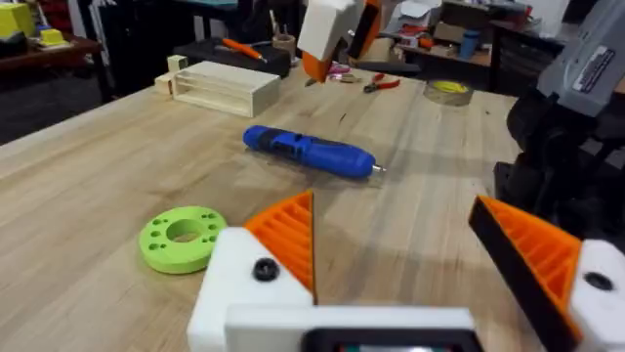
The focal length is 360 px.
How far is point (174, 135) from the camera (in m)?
0.594
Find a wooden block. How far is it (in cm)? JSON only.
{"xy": [232, 89], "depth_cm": 66.9}
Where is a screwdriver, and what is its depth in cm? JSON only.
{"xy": [335, 156], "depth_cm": 49.6}
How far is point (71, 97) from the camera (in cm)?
288.7
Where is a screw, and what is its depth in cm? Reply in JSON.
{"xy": [266, 272], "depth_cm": 12.9}
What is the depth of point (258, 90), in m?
0.660
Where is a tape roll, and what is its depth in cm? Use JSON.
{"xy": [450, 93], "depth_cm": 78.1}
